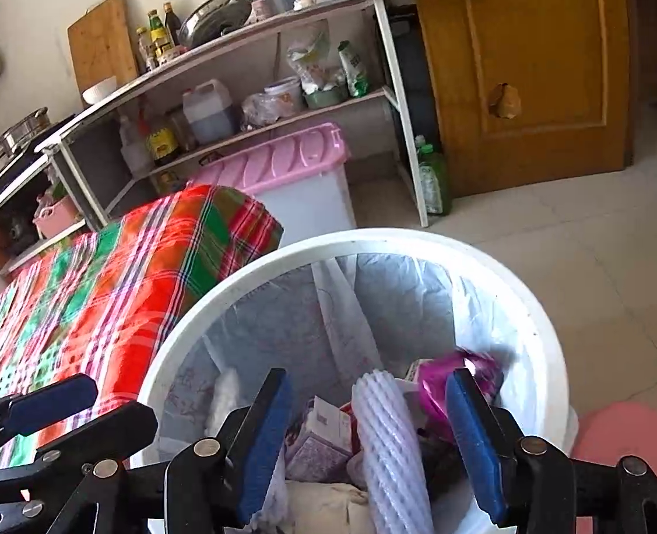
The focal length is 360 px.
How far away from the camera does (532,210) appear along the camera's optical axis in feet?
3.322

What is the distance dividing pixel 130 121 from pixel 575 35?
1.538 metres

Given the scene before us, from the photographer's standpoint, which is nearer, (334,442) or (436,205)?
(334,442)

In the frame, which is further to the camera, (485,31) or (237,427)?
(485,31)

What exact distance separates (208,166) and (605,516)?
4.297 feet

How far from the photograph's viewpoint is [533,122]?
0.971m

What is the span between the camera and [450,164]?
3.573 ft

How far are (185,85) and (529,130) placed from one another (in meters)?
1.199

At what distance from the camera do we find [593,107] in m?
0.902

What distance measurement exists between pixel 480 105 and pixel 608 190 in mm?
574

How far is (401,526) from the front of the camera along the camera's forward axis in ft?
0.437

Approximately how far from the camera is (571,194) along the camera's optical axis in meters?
1.017

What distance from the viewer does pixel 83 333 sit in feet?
0.916

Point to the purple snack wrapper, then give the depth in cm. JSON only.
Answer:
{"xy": [434, 393], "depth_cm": 18.5}

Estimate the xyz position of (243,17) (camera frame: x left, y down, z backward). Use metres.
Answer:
(0.265, -0.722, -0.837)

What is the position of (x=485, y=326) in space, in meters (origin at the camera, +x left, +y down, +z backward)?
(-0.096, 0.036, -0.203)

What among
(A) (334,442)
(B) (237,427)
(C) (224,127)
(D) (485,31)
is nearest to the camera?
(B) (237,427)

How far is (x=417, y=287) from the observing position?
0.251m
